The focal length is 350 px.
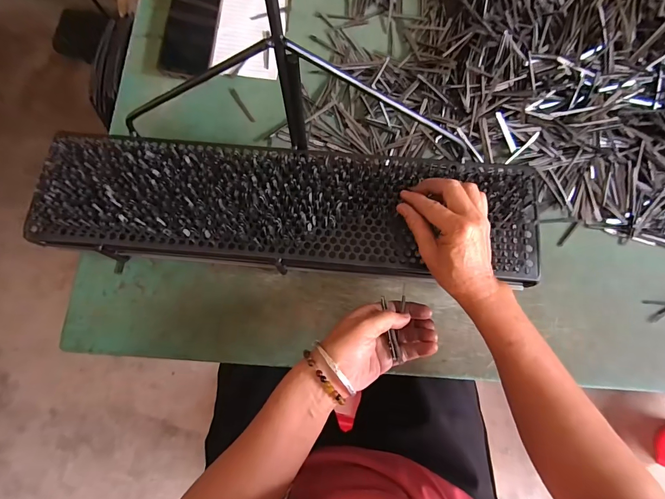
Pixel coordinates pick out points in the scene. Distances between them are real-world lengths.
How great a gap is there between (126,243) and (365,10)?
20.15 inches

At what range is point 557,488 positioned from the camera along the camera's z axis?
32.6cm

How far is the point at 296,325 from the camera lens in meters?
0.46

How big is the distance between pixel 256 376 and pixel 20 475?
1.02m

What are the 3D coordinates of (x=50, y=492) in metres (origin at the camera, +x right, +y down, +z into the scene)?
(-0.823, 0.706, 1.029)

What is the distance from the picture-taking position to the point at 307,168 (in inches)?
16.78

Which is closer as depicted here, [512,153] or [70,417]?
[512,153]

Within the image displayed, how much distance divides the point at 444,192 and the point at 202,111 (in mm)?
393

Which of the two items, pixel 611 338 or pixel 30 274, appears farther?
pixel 30 274

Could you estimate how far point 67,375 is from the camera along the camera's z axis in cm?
105.6

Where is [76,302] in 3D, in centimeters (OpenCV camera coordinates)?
(-33.6, 6.9, 46.3)

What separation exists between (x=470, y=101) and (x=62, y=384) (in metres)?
1.29

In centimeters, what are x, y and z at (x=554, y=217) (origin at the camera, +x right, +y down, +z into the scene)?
(31.0, -4.5, 49.5)

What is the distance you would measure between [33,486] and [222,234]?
3.838 feet

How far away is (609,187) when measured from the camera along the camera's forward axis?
1.622 ft

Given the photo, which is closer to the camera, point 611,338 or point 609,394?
point 611,338

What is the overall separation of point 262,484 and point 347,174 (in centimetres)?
32.4

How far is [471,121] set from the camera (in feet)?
1.67

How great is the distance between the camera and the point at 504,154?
51.5 centimetres

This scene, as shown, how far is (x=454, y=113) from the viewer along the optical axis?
20.64 inches

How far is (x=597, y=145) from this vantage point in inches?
19.44
